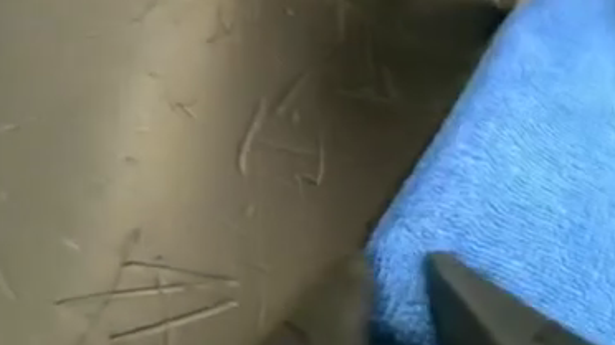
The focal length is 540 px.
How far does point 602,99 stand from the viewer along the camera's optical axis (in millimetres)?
134

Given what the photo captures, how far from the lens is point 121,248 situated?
0.094m

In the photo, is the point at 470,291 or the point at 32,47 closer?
the point at 470,291

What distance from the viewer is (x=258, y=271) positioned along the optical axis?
3.90 inches

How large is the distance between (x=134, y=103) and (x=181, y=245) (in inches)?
1.20

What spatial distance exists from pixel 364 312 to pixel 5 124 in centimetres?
7.1

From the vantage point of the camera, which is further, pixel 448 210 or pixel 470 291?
pixel 448 210

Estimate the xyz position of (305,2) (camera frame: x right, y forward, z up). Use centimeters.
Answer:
(0.0, 13.2, 4.1)

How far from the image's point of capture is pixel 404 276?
0.097 metres

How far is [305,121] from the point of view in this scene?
0.117m

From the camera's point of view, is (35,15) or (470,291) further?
(35,15)

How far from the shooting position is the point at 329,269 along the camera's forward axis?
103 millimetres

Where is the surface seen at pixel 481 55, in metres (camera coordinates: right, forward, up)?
(0.047, 0.141, 0.031)

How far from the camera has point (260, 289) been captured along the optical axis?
9.7cm

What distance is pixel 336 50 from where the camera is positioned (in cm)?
12.8

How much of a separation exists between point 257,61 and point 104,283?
2.22 inches

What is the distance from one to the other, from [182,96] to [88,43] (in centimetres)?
2.1

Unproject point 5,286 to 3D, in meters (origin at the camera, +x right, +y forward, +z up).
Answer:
(-0.047, 0.087, -0.018)

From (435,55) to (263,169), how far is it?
0.058m

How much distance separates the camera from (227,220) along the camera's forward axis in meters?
0.102
